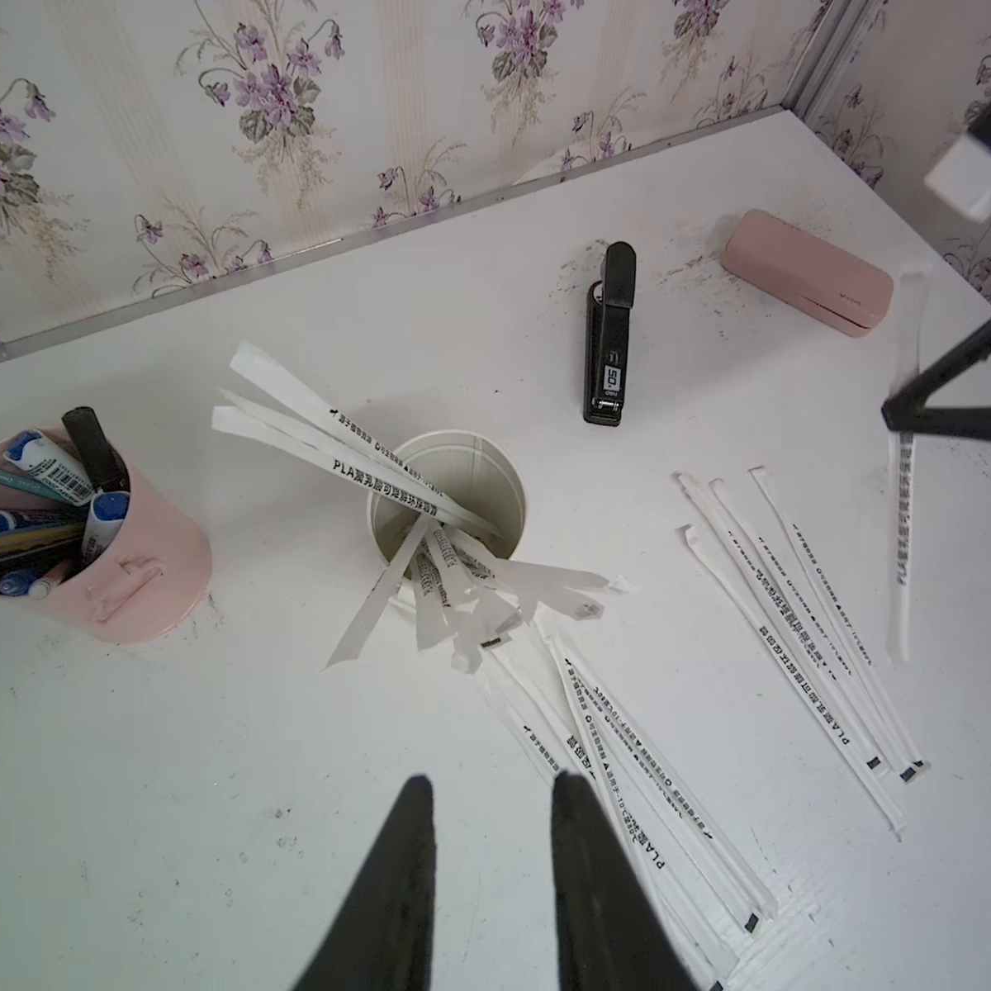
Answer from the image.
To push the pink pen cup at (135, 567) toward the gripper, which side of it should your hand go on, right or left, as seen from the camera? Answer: left
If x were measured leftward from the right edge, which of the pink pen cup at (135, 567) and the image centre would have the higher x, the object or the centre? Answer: the object
